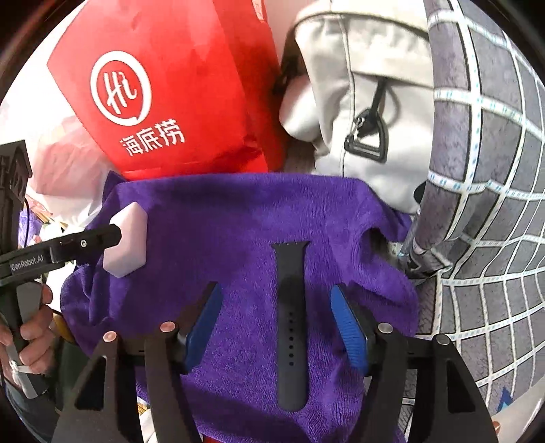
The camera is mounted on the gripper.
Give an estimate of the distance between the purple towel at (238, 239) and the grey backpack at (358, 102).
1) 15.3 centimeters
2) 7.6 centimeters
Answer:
1) 15.3 centimeters
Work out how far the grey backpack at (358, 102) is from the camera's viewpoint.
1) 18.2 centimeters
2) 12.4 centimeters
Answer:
2) 12.4 centimeters
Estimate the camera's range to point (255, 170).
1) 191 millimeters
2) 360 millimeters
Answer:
1) 191 millimeters
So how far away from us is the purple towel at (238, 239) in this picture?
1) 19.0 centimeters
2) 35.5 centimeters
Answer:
1) 19.0 centimeters
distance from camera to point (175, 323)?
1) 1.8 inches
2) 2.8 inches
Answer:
2) 2.8 inches
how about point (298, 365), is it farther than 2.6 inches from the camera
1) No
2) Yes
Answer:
2) Yes
